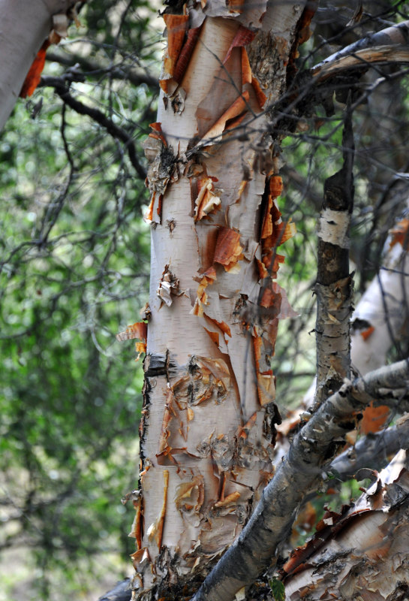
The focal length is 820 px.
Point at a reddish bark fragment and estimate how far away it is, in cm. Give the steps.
Location: (174, 40)
Endpoints: (169, 74), (178, 14)
Span in pixels = sqrt((178 - 169)^2 + (74 - 14)^2) = 61 px
Actual span: about 8.5 cm
Depth = focal length * actual span / span in pixels = 820 * 8.5 / 61 = 114.3 cm
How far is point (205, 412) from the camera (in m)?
1.12
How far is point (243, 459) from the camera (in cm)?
112.8
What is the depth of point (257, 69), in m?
1.17
